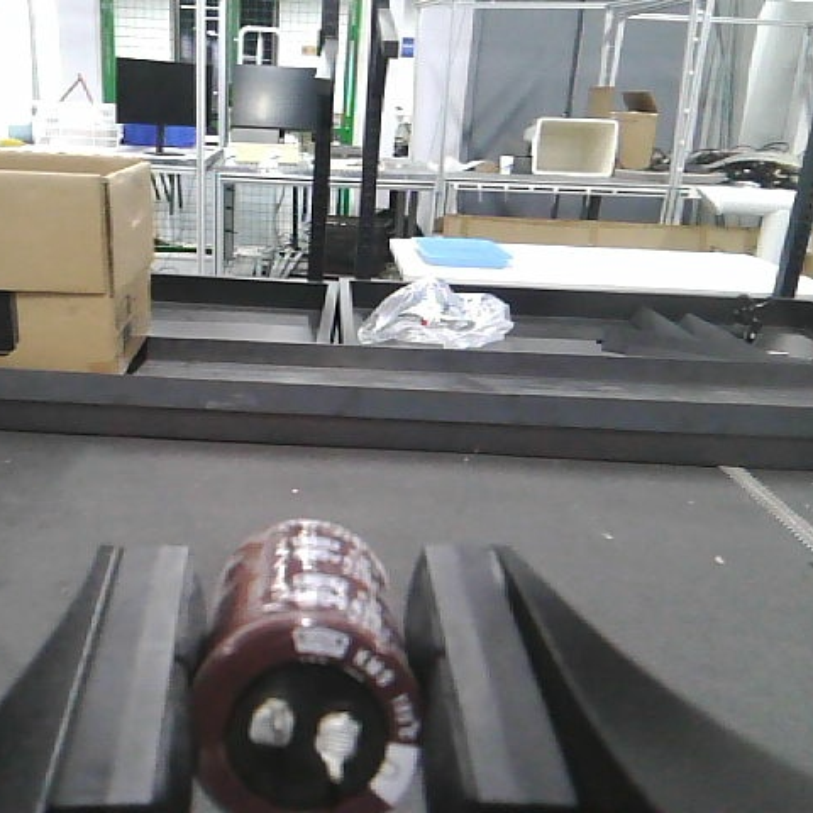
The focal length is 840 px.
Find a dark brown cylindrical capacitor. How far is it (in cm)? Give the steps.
Position in the image: (307, 680)
Edge pixels: (199, 665), (409, 665)
Apparent size = 409 - 199 = 210 px
Physical size ≈ 2.5 cm
Depth = focal length · physical size / apparent size = 840 · 2.5 / 210 = 10.0 cm
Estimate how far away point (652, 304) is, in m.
1.848
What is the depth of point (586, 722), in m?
0.077
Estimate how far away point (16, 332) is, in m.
0.966
